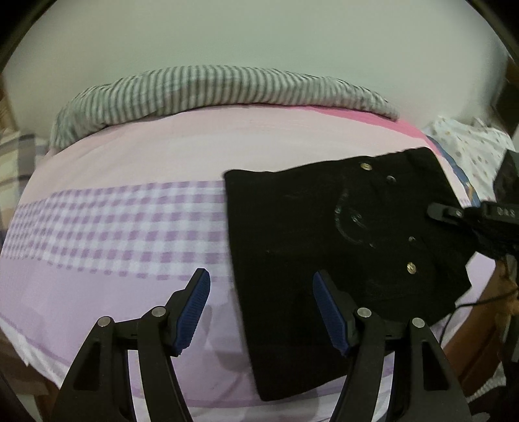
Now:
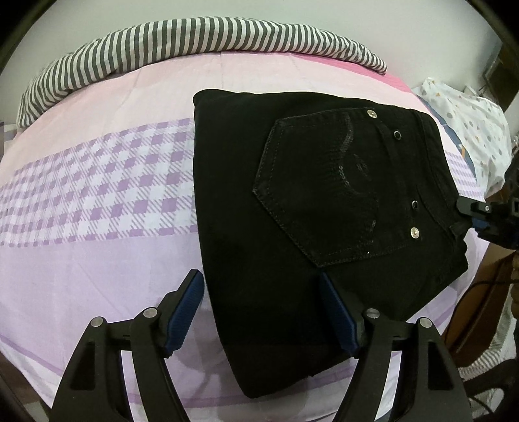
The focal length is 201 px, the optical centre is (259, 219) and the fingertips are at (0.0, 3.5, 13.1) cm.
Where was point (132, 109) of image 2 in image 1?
[172, 161]
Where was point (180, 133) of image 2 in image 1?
[218, 195]
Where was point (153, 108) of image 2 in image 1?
[192, 164]
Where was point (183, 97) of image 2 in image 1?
[218, 157]
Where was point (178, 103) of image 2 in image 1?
[214, 162]
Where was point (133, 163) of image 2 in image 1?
[178, 217]
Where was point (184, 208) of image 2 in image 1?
[224, 263]
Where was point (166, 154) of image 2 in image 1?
[207, 213]
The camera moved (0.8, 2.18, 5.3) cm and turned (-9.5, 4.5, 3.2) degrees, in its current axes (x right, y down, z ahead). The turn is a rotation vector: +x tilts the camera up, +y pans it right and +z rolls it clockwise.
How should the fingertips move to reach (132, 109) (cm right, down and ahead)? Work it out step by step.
Same point in image 1: (172, 161)
Lens distortion: too large to triangulate
Depth ≈ 19.7 cm
Right of the camera ≈ -16.9 cm
Down from the camera ≈ -14.5 cm
From the fingertips = (right, down, depth) − fingertips = (-16.9, -14.5, 19.7) − (0.0, 3.5, 13.1) = (-16.9, -18.0, 6.6) cm
Between the fingers? no
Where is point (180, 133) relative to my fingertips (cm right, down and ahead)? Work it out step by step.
Same point in image 1: (218, 195)
Lens distortion: too large to triangulate
Depth ≈ 18.4 cm
Right of the camera ≈ -8.2 cm
Down from the camera ≈ -8.9 cm
From the fingertips = (right, down, depth) − fingertips = (-8.2, -8.9, 18.4) − (0.0, 3.5, 13.1) = (-8.2, -12.4, 5.3) cm
Between the fingers? no
